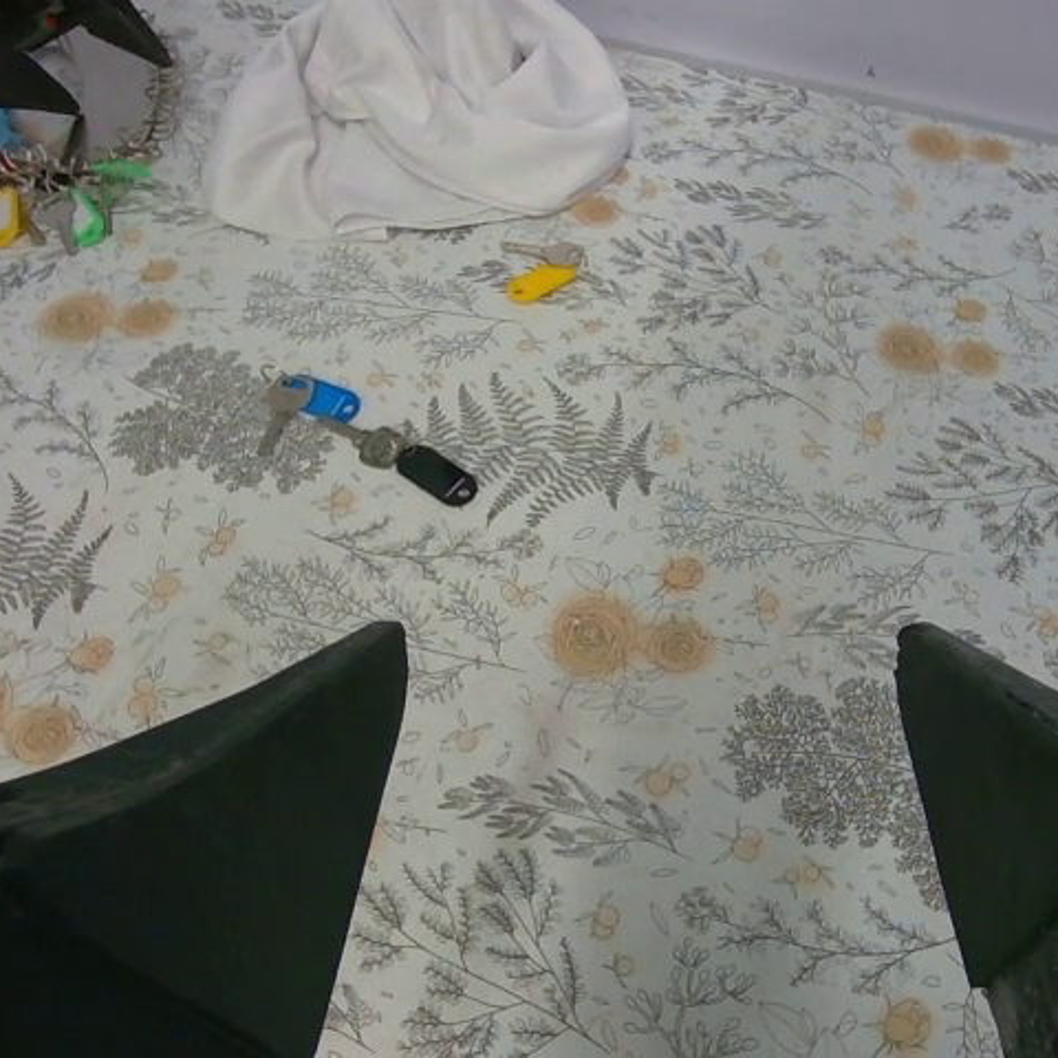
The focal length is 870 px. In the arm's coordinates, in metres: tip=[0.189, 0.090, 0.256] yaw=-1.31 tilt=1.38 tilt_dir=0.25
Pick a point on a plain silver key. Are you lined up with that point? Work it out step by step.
Plain silver key: pixel (378, 446)
Spot straight below the gripper: (631, 869)
Gap right in the picture ≈ -0.139 m
Gap up in the picture ≈ 0.214 m
Picture right, in the arm's axes = (cos(yaw), sin(yaw)) = (cos(-1.31), sin(-1.31)) = (0.258, -0.966)
Picture up, in the arm's axes = (-sin(yaw), cos(yaw)) = (0.966, 0.258)
Move = gap right · picture right + gap up · picture up = -0.139 · (0.258, -0.966) + 0.214 · (0.966, 0.258) = (0.171, 0.189) m
New position = tip + move = (0.189, 0.090) + (0.171, 0.189) = (0.360, 0.279) m
Length of the move = √(0.171² + 0.189²) = 0.255 m
Lined up (within 0.02 m)? 0.255 ≥ 0.02, so no
